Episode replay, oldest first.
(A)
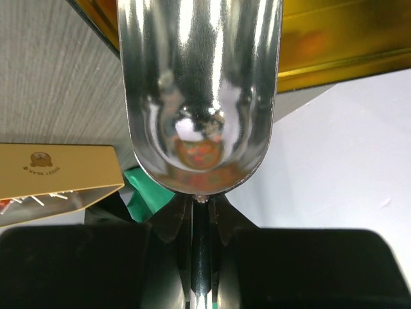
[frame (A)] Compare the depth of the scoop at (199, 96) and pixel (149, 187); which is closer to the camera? The scoop at (199, 96)
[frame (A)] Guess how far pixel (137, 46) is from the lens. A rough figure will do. Approx. 96 mm
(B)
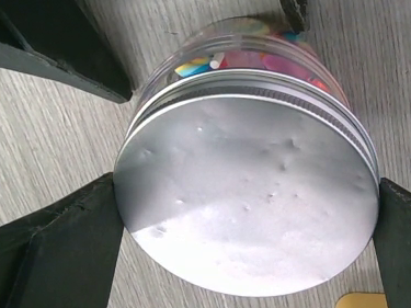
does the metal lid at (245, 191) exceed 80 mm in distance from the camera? Yes
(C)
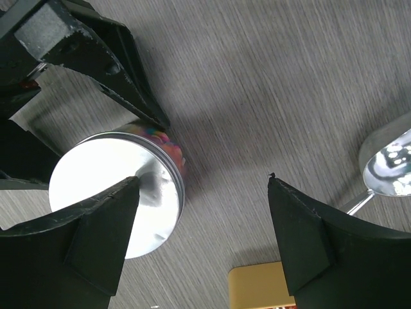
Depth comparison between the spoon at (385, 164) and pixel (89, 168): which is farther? The spoon at (385, 164)
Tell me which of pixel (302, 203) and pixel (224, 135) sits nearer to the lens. Pixel (302, 203)
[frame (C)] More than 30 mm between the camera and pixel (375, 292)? Yes
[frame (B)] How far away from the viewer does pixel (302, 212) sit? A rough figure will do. Approx. 128 mm
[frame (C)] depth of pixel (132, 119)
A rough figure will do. Approx. 211 mm
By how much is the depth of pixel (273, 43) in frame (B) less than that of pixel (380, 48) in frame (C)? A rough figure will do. 48 mm
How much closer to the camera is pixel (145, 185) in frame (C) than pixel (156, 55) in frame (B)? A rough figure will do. 51 mm
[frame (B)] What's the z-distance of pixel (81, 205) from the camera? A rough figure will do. Approx. 117 mm
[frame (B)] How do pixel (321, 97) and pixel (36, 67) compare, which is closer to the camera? Pixel (321, 97)
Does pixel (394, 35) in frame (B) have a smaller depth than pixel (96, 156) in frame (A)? Yes
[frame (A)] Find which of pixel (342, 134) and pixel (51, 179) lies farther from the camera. Pixel (342, 134)
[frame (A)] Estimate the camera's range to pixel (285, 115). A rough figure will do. Approx. 504 mm
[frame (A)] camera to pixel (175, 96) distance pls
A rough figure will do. Approx. 99 mm
